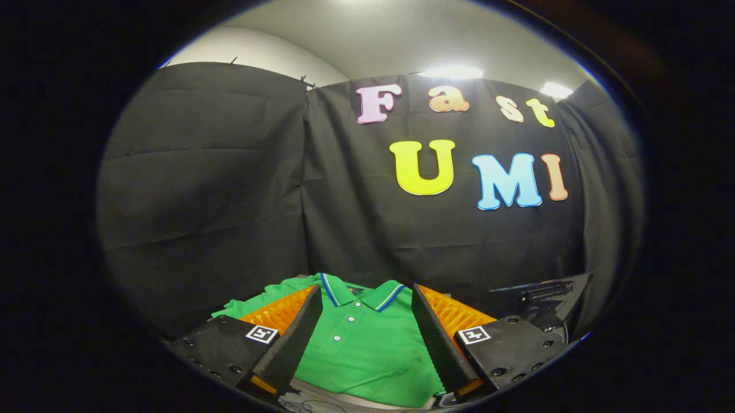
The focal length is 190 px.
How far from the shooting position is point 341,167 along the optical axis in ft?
3.041

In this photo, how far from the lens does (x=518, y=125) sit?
686 mm

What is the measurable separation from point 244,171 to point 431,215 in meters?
0.876

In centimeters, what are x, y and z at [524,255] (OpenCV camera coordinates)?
(76.8, 24.0, 69.9)

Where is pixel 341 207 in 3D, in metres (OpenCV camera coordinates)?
(-0.156, -0.040, 0.931)

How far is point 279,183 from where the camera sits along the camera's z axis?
2.646ft

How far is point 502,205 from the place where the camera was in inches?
29.57

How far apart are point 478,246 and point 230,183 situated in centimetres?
113.6

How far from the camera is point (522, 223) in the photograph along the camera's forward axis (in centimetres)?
70.8

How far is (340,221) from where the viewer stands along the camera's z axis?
3.076 ft

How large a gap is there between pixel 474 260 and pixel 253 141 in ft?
3.987

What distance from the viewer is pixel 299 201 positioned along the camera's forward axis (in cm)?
91.2

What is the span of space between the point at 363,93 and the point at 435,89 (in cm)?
43.7

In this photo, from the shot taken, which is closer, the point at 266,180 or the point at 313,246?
the point at 266,180

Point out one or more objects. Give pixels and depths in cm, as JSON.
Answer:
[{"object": "green polo shirt", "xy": [359, 349], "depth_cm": 18.6}, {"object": "booth wall", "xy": [229, 189], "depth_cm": 58.1}]

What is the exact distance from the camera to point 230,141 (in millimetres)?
557

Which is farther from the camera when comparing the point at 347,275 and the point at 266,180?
the point at 347,275
